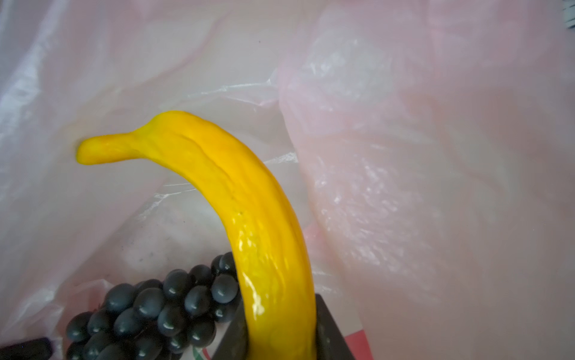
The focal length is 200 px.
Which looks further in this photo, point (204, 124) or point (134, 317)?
point (134, 317)

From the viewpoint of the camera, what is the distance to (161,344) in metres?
0.137

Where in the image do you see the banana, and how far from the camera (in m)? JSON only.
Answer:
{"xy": [249, 202], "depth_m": 0.067}

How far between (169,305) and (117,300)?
0.035 metres

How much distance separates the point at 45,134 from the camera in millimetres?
69

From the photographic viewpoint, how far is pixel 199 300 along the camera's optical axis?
0.140 m

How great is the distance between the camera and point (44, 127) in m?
0.068

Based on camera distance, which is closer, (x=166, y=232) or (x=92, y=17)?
(x=92, y=17)

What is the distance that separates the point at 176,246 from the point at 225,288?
8.4 centimetres

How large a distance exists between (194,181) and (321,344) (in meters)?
0.068

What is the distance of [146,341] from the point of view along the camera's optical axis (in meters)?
0.133

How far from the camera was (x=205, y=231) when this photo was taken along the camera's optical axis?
0.197 meters

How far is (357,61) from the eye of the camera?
0.200ft

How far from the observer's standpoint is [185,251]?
194 millimetres

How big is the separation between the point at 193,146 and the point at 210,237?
0.147 m

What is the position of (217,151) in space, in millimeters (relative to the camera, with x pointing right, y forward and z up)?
(-21, 66, 12)

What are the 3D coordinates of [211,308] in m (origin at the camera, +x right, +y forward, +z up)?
(-0.049, 0.143, -0.078)
